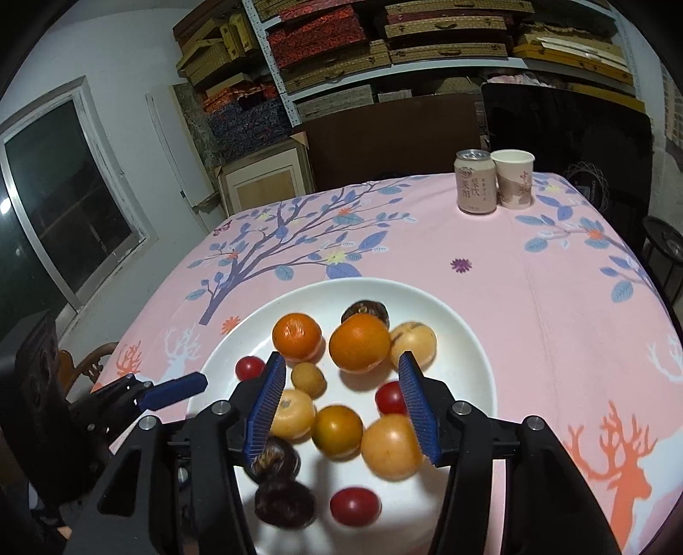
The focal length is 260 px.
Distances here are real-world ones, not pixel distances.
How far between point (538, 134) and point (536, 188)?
75.0cm

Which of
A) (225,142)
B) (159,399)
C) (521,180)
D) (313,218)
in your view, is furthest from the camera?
(225,142)

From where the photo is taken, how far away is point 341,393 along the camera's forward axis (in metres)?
0.209

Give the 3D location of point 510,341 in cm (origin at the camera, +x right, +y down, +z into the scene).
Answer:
(15.0, 4.5, 19.8)

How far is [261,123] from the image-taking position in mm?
1238

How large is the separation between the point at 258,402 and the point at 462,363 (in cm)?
15.6

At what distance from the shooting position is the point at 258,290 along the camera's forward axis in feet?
1.201

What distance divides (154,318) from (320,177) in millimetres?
1113

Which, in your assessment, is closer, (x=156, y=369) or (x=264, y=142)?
(x=156, y=369)

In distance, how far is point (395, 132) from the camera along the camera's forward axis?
3.387ft

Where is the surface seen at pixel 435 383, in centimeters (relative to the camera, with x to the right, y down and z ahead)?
(3.6, 3.6, 9.4)

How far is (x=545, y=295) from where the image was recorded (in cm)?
21.3

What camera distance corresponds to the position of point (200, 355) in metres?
0.302

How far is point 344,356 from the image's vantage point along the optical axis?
0.187 meters

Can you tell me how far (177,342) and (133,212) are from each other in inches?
49.21

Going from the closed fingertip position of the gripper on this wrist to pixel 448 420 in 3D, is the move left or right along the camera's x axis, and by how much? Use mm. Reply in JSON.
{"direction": "right", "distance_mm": 33}

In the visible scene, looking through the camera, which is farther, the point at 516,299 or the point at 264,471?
the point at 516,299

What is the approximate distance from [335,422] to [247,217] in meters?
0.585

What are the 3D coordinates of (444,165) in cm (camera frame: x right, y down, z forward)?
(46.4, -58.0, 104.7)

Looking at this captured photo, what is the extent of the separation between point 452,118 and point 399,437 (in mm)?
1223

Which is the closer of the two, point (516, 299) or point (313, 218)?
point (516, 299)

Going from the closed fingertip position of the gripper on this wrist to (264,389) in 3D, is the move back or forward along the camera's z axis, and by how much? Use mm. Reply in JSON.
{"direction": "back", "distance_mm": 40}

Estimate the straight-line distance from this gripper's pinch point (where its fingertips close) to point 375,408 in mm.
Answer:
87

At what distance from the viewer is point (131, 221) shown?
1058mm

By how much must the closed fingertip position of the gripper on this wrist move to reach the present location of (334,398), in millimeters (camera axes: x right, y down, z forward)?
(-9, 53, 79)

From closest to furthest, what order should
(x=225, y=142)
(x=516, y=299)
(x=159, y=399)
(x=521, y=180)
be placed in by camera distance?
(x=159, y=399)
(x=516, y=299)
(x=521, y=180)
(x=225, y=142)

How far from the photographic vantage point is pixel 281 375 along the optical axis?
11.2 cm
